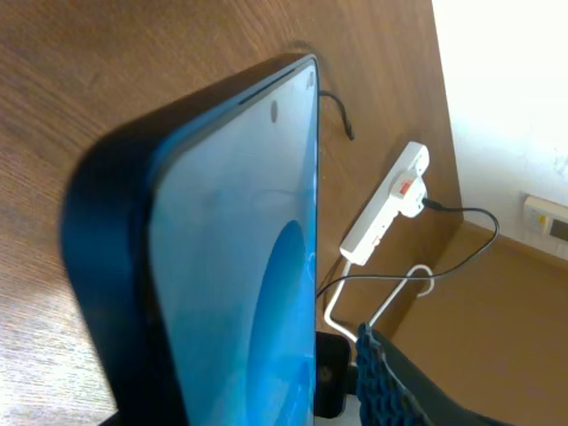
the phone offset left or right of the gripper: 0.010 metres left
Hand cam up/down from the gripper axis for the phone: up
